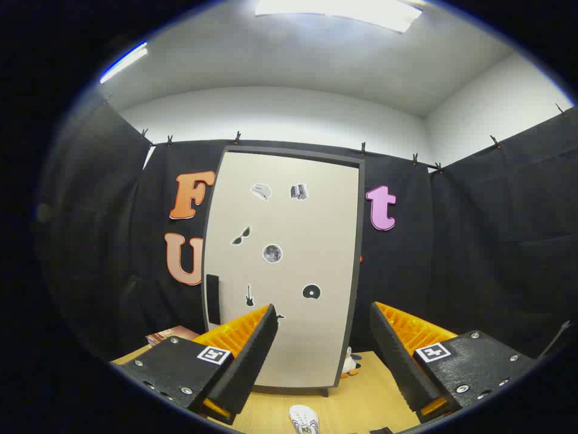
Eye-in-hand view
Which is nearest the camera out of pixel (x=347, y=163) and pixel (x=398, y=366)?
(A) pixel (x=398, y=366) (B) pixel (x=347, y=163)
Answer:
A
Need to know how much deeper pixel (x=371, y=231) is than pixel (x=254, y=304).
(A) 20.9in (B) 4.8in (C) 10.0in
Answer:
A
distance camera pixel (x=454, y=315)
(A) 12.0in (B) 23.4in
Answer:
B
So how far away from us is pixel (x=410, y=166) in this picture?
(A) 9.2in (B) 83.8in (C) 40.1in (D) 19.2in
Answer:
C
How far into the scene is pixel (x=175, y=218), counting from the camera?
(A) 7.9in (B) 37.1in (C) 17.2in (D) 3.7in
Answer:
B
